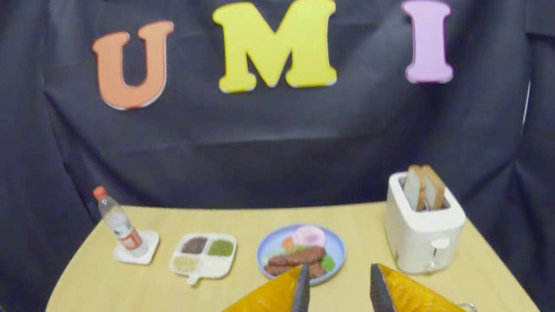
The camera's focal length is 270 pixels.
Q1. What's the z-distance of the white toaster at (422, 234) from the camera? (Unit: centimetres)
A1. Maybe 41.7 cm.

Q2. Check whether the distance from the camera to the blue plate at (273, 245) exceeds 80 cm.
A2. no

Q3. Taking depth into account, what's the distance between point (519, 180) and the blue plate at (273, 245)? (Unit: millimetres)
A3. Around 921 mm.

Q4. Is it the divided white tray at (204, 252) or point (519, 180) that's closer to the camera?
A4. I'd say the divided white tray at (204, 252).

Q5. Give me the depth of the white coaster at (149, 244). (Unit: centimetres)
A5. 64.5 cm or so.

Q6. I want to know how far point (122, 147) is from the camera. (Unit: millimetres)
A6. About 855 mm.

